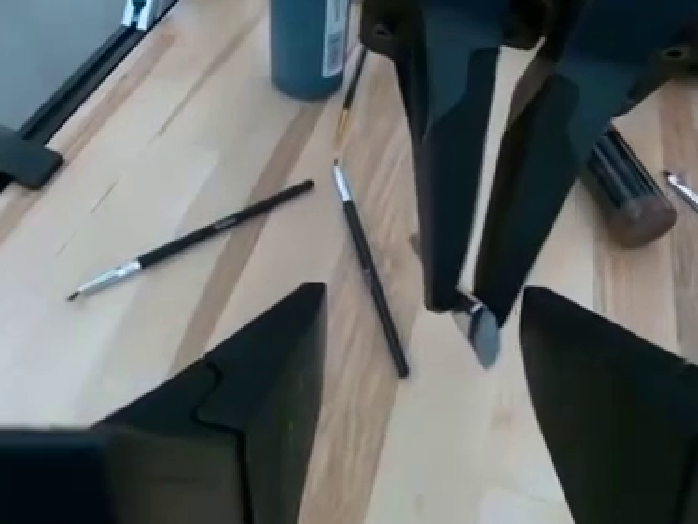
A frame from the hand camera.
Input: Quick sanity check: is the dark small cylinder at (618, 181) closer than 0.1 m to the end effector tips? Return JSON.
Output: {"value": false}
